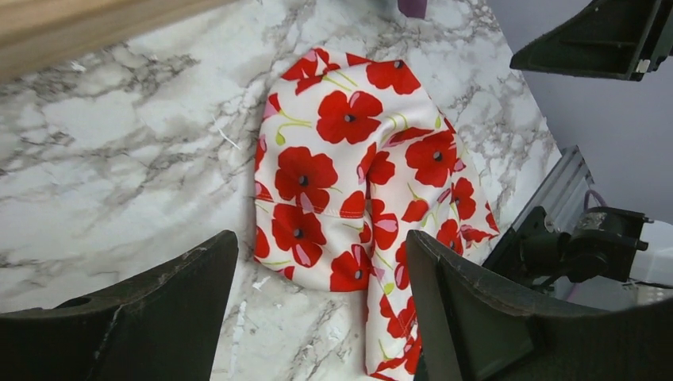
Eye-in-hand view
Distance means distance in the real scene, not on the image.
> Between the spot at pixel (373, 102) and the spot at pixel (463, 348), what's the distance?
about 27.2 cm
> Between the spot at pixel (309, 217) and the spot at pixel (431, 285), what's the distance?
about 20.3 cm
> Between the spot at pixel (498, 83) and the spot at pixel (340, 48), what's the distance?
about 32.6 cm
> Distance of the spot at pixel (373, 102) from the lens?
about 32.6 cm
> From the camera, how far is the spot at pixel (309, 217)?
about 30.6 cm
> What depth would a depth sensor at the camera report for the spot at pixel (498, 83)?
about 58.8 cm
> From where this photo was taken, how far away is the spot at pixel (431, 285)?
about 11.2 cm
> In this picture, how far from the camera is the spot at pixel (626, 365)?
about 4.2 cm
